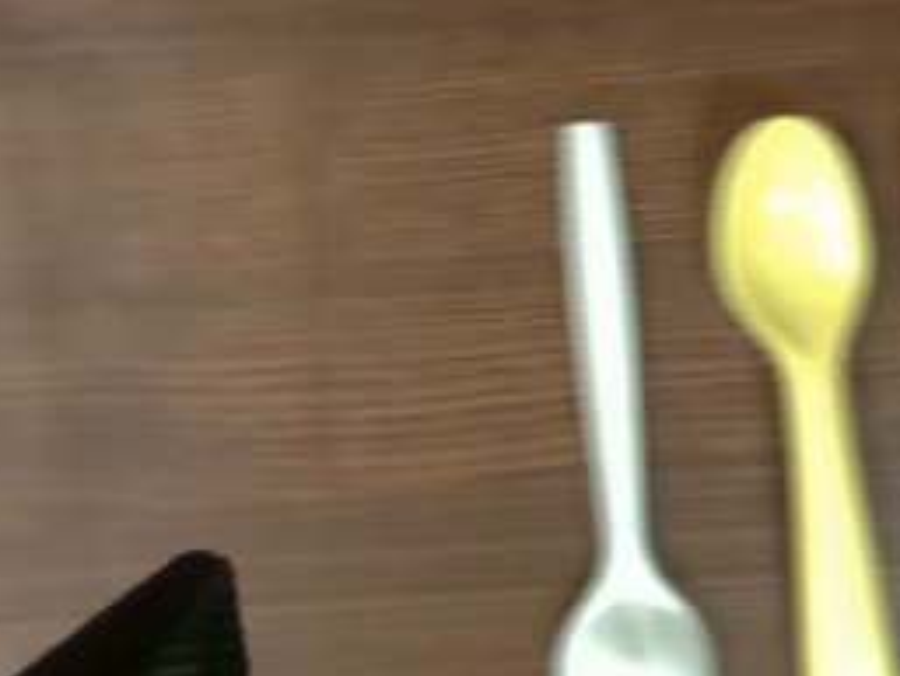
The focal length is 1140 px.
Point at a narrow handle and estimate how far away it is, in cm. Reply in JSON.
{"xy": [849, 667], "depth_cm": 26.8}
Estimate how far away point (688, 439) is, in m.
0.267
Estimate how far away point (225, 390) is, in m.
0.259
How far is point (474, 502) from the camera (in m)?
0.265
